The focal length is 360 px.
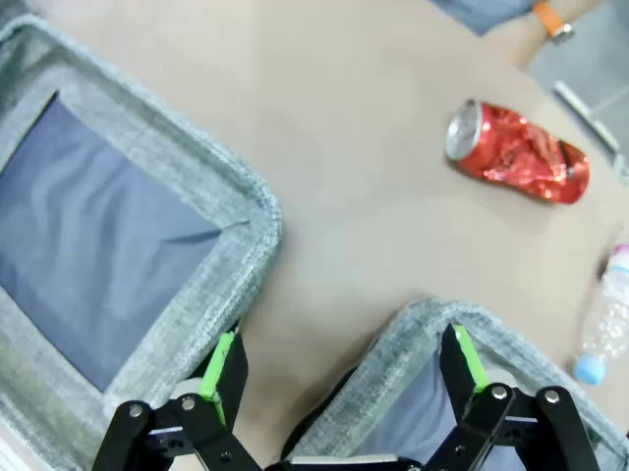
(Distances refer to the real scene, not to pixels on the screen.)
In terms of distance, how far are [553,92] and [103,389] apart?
193.6 centimetres

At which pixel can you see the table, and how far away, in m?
[343, 147], 0.263 m

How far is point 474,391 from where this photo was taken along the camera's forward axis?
0.094 meters

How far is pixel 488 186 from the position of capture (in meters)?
0.272

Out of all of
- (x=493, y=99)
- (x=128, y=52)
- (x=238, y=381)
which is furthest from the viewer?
(x=493, y=99)

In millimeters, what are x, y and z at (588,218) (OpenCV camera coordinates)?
(271, -27, 281)

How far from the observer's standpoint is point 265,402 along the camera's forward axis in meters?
0.236

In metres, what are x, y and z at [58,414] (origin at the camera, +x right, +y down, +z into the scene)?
(-0.187, 0.124, 0.198)

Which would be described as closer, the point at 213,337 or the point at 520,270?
the point at 213,337

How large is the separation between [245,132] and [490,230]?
20.7 cm

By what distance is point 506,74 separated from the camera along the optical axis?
290 millimetres

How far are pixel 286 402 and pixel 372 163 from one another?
0.186 m

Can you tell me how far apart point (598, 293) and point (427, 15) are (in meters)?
0.319

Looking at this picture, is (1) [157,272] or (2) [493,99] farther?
(2) [493,99]

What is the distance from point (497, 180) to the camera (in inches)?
10.07

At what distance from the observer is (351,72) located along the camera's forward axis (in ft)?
0.894

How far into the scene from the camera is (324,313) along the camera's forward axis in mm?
247

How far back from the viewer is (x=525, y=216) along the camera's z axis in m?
0.272
